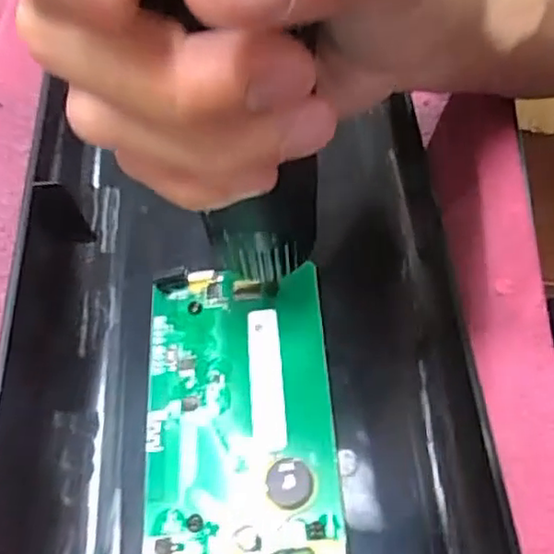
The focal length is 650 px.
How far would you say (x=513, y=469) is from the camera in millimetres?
207

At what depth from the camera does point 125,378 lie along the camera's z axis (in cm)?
23.5

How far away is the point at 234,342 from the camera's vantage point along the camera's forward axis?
0.233m

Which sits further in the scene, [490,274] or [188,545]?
[490,274]

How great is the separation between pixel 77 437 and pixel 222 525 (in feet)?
0.189

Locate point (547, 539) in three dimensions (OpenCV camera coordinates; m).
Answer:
(0.083, 0.081, 0.197)

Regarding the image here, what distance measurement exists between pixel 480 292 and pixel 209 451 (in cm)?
11.2

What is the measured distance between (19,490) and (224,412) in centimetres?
6.4

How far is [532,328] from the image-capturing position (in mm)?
229

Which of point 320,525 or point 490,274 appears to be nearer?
point 320,525

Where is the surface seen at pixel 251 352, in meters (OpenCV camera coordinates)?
(-0.008, 0.026, 0.231)

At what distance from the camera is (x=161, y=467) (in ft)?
0.706

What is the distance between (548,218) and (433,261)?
0.504 meters

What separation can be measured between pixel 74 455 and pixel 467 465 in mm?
127

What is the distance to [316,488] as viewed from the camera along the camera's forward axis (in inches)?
8.09

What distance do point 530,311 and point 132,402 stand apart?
0.146 metres

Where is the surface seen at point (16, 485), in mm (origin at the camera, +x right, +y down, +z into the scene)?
(-79, 63, 212)

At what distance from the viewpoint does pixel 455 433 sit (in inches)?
8.27

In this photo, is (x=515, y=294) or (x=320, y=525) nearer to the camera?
(x=320, y=525)

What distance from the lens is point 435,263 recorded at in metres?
0.227

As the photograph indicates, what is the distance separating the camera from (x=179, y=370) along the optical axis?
230 mm
